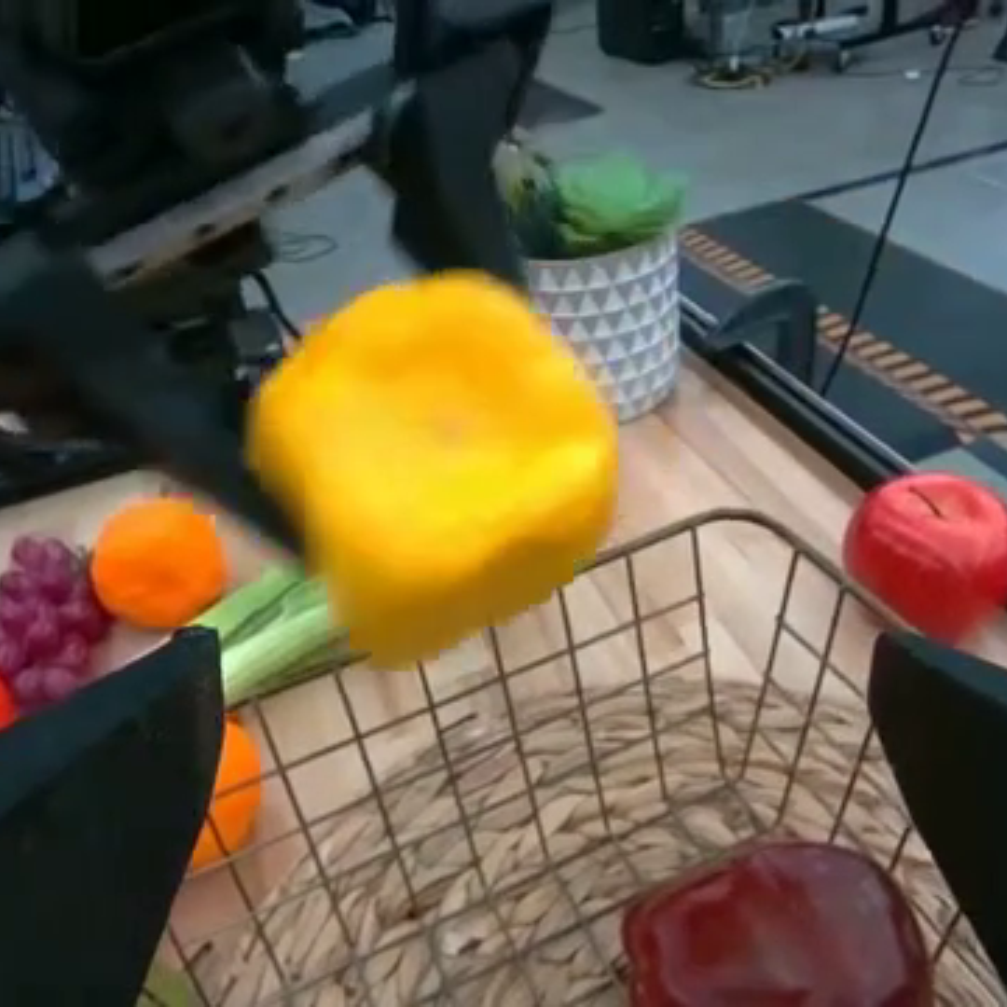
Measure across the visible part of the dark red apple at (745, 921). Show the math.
Actual size ≈ 8.8 cm
Opposite edges: (625, 921), (916, 921)
Apparent size = 916 - 625 = 291 px
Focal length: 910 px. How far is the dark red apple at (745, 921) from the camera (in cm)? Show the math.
Distance from the camera = focal length × actual size / apparent size = 910 × 8.8 / 291 = 27.5 cm
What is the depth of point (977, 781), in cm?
8.8
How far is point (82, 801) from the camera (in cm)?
7.3
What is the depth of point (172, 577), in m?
0.51
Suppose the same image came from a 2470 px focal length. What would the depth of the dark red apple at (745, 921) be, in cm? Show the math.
Distance from the camera = focal length × actual size / apparent size = 2470 × 8.8 / 291 = 74.7 cm
